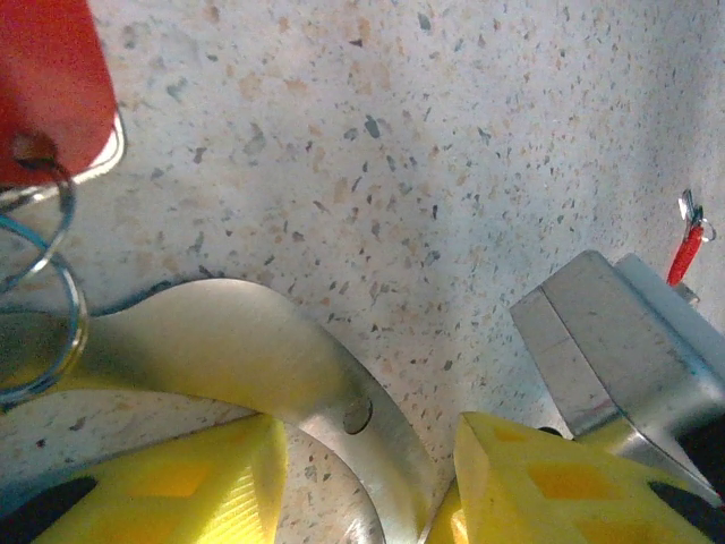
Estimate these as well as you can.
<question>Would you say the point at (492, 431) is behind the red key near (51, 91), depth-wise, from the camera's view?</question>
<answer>yes</answer>
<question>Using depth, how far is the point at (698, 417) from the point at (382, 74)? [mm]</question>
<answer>~82 mm</answer>
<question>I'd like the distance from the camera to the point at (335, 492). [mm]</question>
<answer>~111 mm</answer>
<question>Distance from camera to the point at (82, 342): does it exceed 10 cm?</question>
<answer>no</answer>
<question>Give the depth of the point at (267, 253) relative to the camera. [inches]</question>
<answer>~3.2 in</answer>
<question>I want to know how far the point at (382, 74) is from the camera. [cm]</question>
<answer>~9.0 cm</answer>
